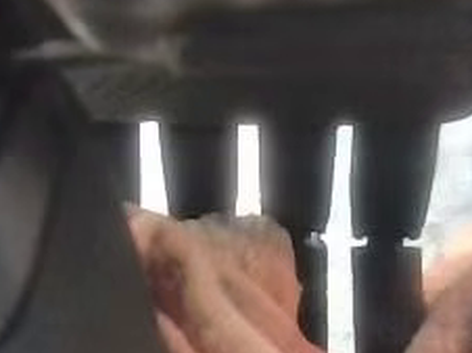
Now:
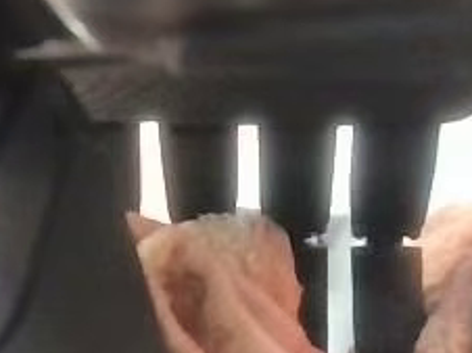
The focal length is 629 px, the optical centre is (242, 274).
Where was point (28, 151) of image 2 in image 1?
on the gripper
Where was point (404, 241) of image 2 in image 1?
on the gripper
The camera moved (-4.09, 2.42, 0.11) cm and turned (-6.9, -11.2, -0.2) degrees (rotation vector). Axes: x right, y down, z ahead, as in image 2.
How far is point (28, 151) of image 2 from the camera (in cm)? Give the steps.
Match in image 1: it moves with the camera, so can't triangulate
Depth by eye ≈ 5.2 cm
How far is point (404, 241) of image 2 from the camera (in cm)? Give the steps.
Match in image 1: it moves with the camera, so can't triangulate
Depth by eye ≈ 11.7 cm
